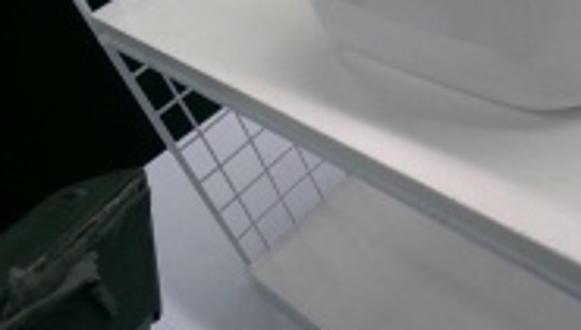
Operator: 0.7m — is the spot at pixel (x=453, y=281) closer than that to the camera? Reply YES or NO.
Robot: YES
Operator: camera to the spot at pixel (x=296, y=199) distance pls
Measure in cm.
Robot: 49.2cm
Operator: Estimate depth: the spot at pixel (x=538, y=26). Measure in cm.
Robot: 15.0cm
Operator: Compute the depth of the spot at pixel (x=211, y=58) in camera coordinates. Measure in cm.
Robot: 26.3cm
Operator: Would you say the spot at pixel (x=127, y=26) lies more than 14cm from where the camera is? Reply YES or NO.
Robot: YES
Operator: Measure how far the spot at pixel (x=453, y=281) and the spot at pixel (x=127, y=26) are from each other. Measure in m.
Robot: 0.214m
